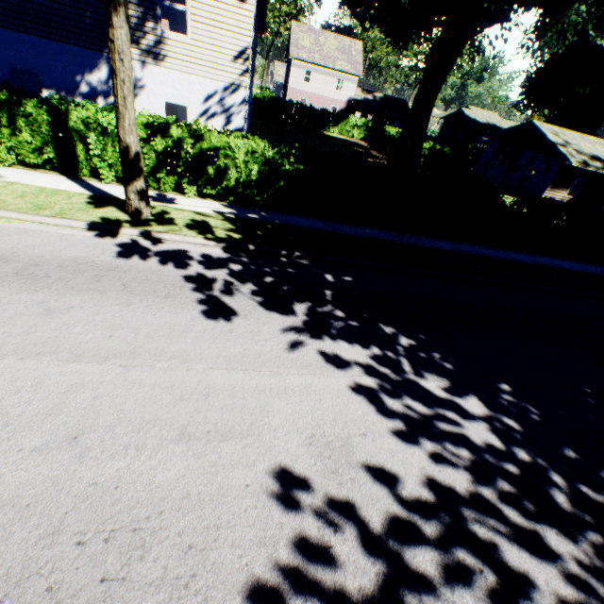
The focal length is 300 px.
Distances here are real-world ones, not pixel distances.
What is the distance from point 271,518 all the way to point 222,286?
471 centimetres

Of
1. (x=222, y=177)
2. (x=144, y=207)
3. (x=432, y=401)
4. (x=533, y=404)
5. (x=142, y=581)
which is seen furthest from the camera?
(x=222, y=177)

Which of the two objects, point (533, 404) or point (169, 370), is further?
point (533, 404)

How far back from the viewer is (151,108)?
11648mm

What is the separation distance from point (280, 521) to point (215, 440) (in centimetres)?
128

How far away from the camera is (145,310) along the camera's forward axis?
5.76 metres

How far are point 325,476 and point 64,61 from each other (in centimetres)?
1526

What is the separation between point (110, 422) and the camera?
13.0 ft

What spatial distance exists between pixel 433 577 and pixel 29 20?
17.4 metres

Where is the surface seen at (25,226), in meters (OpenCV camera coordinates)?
(-6.61, -1.79, 7.21)

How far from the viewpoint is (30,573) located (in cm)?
275

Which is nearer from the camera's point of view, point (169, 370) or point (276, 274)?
point (169, 370)

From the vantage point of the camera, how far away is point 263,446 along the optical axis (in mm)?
4129

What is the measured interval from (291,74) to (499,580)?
55051 mm

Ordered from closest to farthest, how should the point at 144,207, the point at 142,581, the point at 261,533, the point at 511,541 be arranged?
the point at 142,581
the point at 261,533
the point at 511,541
the point at 144,207

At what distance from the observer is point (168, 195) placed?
33.9ft

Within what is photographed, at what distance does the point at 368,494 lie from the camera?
3.92 m

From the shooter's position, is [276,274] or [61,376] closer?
[61,376]

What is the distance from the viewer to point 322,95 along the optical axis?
46.4 m

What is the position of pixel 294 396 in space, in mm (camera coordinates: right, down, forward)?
(-115, 1536, 4891)

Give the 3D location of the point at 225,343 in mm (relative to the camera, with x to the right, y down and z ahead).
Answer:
(-1402, 765, 5504)

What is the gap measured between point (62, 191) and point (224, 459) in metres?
9.48

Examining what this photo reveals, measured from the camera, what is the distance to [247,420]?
439cm
